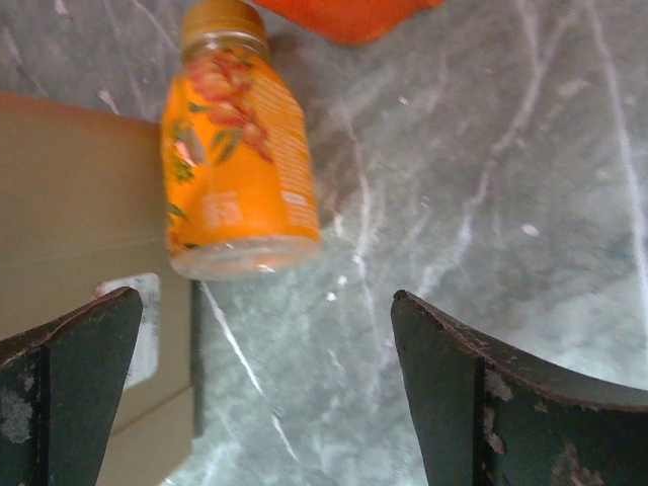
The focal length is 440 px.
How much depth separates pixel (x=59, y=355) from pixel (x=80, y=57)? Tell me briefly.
18.3 cm, approximately.
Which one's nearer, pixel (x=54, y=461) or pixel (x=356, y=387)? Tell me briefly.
pixel (x=54, y=461)
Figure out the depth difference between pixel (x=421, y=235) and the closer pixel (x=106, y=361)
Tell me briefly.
Looks like 8.4 cm.
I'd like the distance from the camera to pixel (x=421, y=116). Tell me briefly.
It's roughly 19.3 cm from the lens.
